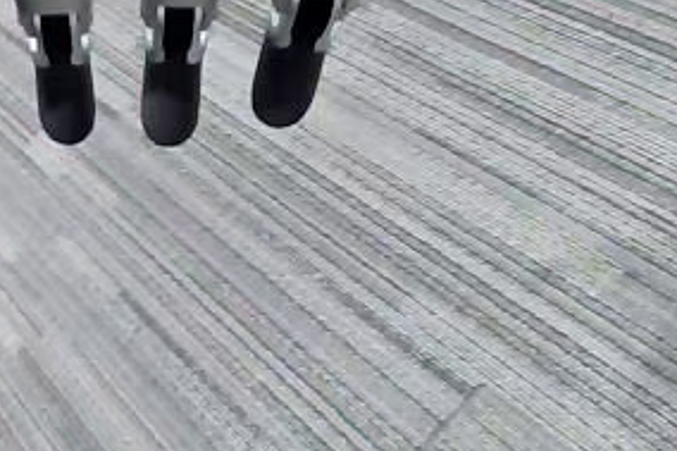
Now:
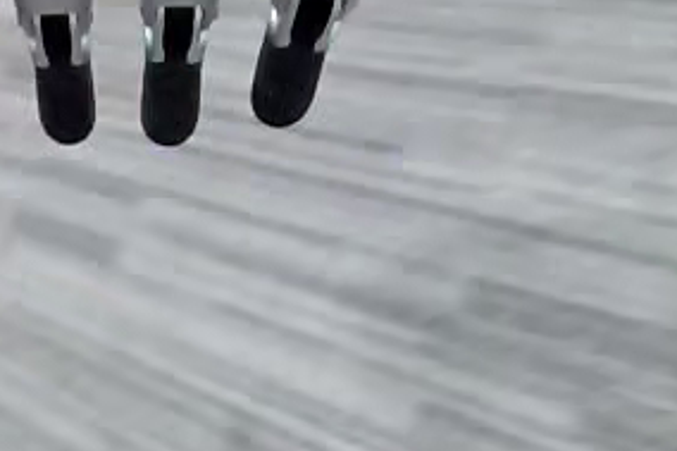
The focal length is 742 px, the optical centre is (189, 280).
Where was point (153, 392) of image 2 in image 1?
out of view
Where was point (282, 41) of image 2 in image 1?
on the gripper
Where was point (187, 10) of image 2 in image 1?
on the gripper
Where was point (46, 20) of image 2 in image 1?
on the gripper
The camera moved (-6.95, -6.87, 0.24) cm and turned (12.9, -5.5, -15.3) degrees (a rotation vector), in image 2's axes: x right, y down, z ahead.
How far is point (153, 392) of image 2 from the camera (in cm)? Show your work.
Match in image 1: out of view, so can't triangulate
Estimated depth ≈ 59.3 cm
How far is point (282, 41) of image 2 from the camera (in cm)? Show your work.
Match in image 1: it moves with the camera, so can't triangulate
Estimated depth ≈ 16.8 cm
